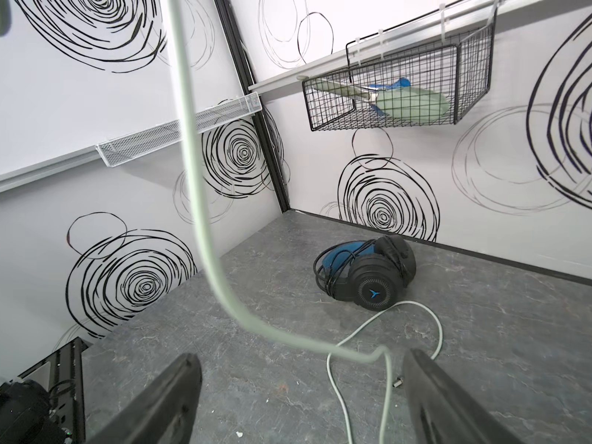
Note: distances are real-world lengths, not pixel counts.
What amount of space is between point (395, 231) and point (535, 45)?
441 millimetres

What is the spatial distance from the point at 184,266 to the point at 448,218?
77.4 cm

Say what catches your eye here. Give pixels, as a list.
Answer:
- pale cable [193, 154]

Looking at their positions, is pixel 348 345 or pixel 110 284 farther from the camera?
pixel 110 284

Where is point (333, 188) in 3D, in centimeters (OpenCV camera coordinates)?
(12.4, -10.3, 81.9)

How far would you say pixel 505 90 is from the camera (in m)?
0.407

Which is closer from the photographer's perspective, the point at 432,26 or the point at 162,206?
the point at 432,26

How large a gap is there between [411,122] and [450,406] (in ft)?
1.208

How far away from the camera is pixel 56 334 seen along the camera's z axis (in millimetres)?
638

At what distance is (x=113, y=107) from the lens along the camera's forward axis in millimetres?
636

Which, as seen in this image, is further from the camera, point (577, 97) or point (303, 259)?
point (303, 259)

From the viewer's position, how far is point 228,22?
2.494 feet

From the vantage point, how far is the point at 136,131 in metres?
0.643

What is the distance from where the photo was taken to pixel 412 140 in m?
0.564

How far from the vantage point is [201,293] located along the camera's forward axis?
0.679 m

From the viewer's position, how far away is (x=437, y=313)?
43.5 cm

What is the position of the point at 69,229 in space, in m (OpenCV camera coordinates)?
(-0.556, 0.017, 0.622)

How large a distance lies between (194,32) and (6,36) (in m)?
0.396
